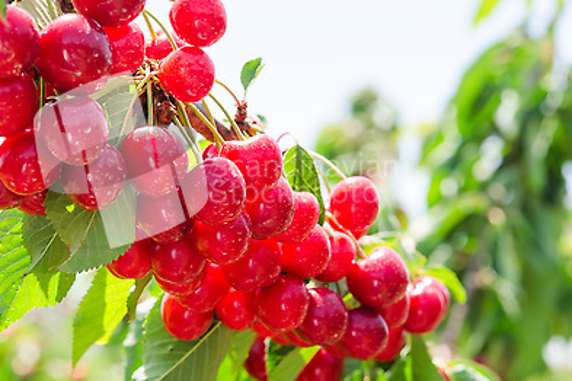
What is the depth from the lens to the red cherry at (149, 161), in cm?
50.6
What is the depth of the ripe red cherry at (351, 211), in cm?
60.9
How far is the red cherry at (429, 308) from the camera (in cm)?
64.3
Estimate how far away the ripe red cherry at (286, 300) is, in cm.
56.0
